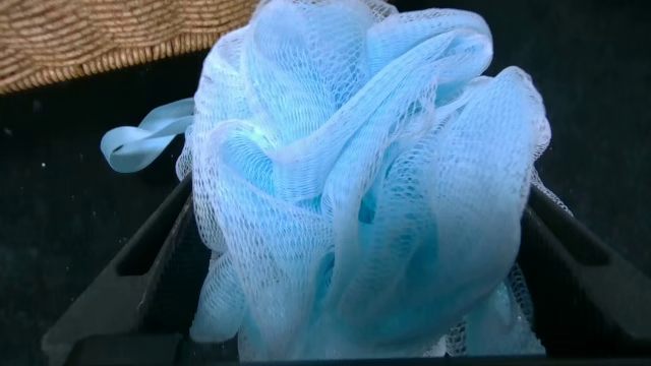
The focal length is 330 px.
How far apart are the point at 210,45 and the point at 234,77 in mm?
93

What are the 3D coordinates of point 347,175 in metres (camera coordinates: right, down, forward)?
(0.007, -0.001, 0.080)

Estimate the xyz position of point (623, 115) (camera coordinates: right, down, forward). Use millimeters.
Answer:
(189, -41, 202)

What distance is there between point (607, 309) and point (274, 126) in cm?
8.2

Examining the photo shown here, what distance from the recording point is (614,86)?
7.99 inches

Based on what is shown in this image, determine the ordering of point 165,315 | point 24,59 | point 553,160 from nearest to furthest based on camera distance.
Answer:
point 165,315, point 24,59, point 553,160

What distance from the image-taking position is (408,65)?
0.08m

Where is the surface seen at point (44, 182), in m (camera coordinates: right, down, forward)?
(-0.127, 0.000, 0.150)

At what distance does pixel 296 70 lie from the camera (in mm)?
86

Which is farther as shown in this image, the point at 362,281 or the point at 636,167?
the point at 636,167

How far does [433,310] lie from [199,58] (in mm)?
154

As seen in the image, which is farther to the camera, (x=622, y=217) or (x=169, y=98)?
(x=622, y=217)

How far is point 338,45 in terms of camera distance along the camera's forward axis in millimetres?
86

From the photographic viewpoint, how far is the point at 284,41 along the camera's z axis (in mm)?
85

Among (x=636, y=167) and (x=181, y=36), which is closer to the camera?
(x=181, y=36)

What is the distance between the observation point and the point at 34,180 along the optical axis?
0.489 ft

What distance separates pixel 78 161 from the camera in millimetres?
153

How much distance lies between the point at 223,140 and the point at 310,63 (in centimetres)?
3.0

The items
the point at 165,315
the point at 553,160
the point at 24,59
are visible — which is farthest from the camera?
the point at 553,160

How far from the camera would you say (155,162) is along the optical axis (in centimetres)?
15.8

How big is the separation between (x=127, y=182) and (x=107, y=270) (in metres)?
0.09

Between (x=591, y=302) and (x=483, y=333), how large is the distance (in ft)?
0.09

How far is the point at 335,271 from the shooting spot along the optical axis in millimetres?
82
